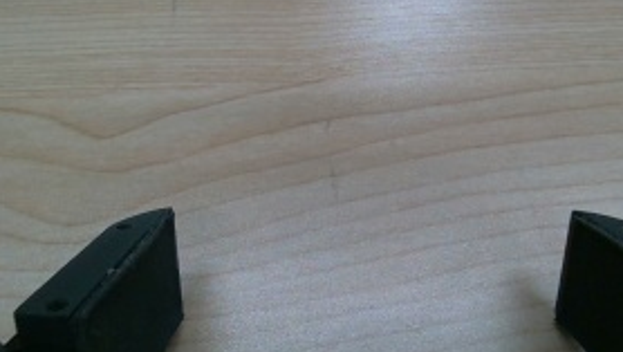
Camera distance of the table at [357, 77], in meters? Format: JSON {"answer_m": 0.146}
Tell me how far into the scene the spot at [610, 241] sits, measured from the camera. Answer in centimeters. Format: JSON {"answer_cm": 7.5}
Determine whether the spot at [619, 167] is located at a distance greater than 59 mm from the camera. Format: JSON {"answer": true}
